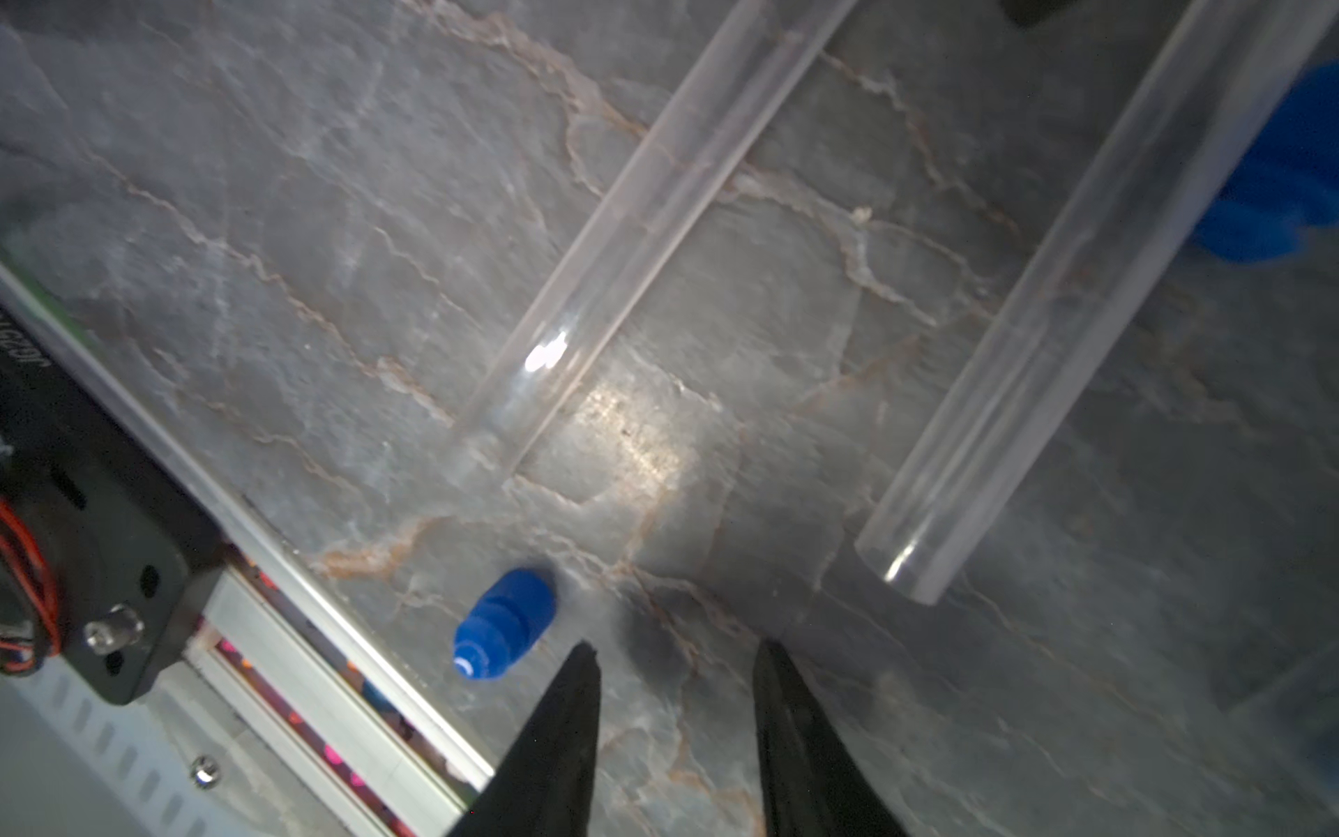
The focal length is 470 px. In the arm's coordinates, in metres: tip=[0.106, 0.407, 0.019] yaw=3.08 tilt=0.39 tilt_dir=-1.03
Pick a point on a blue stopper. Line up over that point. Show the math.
Blue stopper: pixel (509, 617)
Where the gripper would land: (685, 645)
Offset right in the image ≈ -0.036 m
Offset up in the image ≈ 0.008 m
Image right, in the arm's axes = (cos(yaw), sin(yaw)) = (cos(3.08), sin(3.08)) = (-0.998, 0.062)
Image up, in the arm's axes = (-sin(yaw), cos(yaw)) = (-0.062, -0.998)
Move = offset right * image right + offset up * image up = -0.036 * (-0.998, 0.062) + 0.008 * (-0.062, -0.998) = (0.035, -0.010) m
Target = tip + move = (0.106, 0.407) + (0.035, -0.010) = (0.141, 0.397) m
Length of the move = sqrt(0.035^2 + (-0.010)^2) = 0.036 m
Already lined up (within 0.02 m)? 0.036 >= 0.02, so no
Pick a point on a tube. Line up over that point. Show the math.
Tube: pixel (946, 483)
Where the gripper would land: (685, 645)
Offset right in the image ≈ 0.049 m
Offset up in the image ≈ 0.038 m
Image right, in the arm's axes = (cos(yaw), sin(yaw)) = (cos(3.08), sin(3.08)) = (-0.998, 0.062)
Image up, in the arm's axes = (-sin(yaw), cos(yaw)) = (-0.062, -0.998)
Move = offset right * image right + offset up * image up = 0.049 * (-0.998, 0.062) + 0.038 * (-0.062, -0.998) = (-0.051, -0.035) m
Target = tip + move = (0.106, 0.407) + (-0.051, -0.035) = (0.055, 0.372) m
Length of the move = sqrt((-0.051)^2 + (-0.035)^2) = 0.062 m
Already lined up (within 0.02 m)? 0.062 >= 0.02, so no
